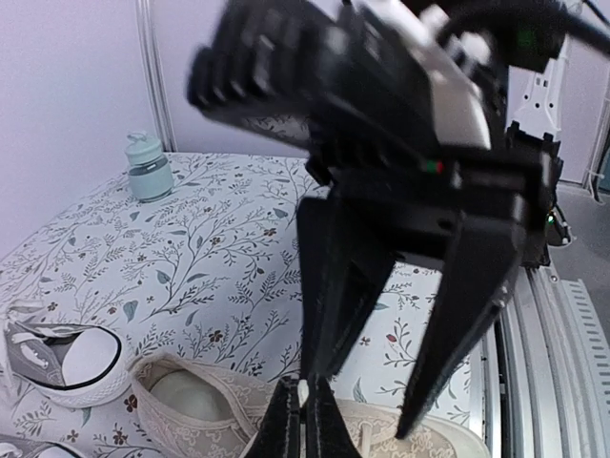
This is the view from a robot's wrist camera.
For the surface at <238, 337> versus the surface at <302, 163>, the deeper object is the surface at <302, 163>.
Looking at the surface at <530, 402> and the surface at <357, 431>, the camera sits closer to the surface at <357, 431>.
The estimated depth of the surface at <278, 130> from the camera is 2.8 inches.
The vector from the surface at <450, 367> to the surface at <530, 402> has a length of 8.5 inches.
In this image, the depth of the surface at <450, 367> is roughly 3.6 inches.
The camera sees the surface at <117, 65> at a depth of 23.6 inches.
As the crow flies, the surface at <357, 431> to the surface at <238, 337> is 6.3 inches.
The surface at <117, 65> and the surface at <302, 163> are 19.2 inches apart.
